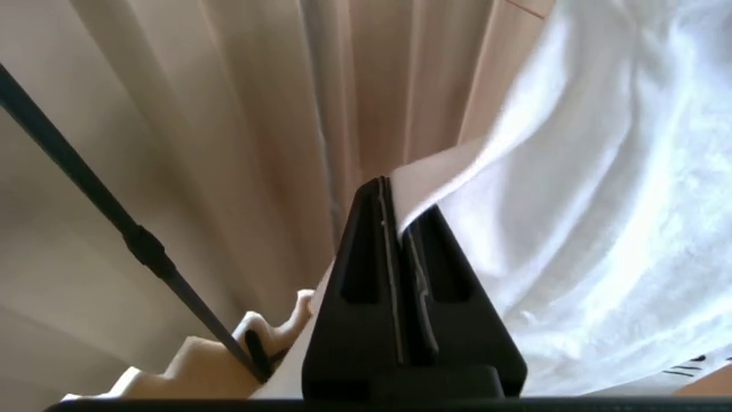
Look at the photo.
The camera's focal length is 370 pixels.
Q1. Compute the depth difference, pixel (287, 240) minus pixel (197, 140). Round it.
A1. 37 cm

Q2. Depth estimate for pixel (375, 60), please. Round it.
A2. 72 cm

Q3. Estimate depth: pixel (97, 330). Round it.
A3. 88 cm

